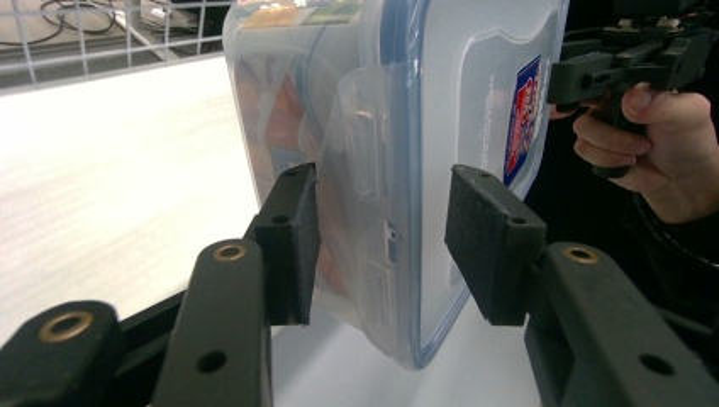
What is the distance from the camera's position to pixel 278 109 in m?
0.13

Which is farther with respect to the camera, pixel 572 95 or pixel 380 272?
pixel 572 95

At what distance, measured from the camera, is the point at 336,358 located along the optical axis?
1.191ft

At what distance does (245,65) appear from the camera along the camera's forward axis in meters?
0.13

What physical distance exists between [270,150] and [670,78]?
0.23 meters

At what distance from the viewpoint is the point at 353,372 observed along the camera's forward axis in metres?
0.36

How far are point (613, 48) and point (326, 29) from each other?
24.2 cm

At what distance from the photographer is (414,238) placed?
0.374ft

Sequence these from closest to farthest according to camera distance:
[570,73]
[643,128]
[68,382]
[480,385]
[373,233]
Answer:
[68,382] < [373,233] < [570,73] < [643,128] < [480,385]

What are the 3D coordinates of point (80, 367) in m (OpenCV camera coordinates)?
(-0.039, 0.023, 0.051)

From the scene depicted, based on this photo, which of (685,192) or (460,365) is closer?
(685,192)

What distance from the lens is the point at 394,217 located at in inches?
4.42

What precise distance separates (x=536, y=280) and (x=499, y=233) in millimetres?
12

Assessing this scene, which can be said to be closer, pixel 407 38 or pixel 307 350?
pixel 407 38

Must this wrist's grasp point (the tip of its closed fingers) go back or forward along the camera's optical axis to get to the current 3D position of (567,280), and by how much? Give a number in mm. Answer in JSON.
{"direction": "back", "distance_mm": 47}

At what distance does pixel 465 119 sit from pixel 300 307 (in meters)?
0.10

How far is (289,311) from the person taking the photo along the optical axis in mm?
86

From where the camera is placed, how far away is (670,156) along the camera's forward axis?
251 millimetres

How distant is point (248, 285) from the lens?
6.6 cm

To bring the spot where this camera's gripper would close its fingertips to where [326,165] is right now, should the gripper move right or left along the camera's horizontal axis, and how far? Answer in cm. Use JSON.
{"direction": "left", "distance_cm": 2.1}

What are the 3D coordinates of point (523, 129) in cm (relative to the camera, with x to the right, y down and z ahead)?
(9.7, -4.3, 21.4)

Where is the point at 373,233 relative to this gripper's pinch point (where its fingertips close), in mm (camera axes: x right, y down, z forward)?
(-5, 3, 9)

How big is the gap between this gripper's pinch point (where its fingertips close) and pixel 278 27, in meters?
0.07

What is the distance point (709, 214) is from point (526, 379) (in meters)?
0.26

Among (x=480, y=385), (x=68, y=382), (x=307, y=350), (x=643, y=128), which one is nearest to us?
(x=68, y=382)

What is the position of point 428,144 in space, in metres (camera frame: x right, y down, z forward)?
(0.022, -0.018, 0.113)

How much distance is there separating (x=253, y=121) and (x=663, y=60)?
236 millimetres
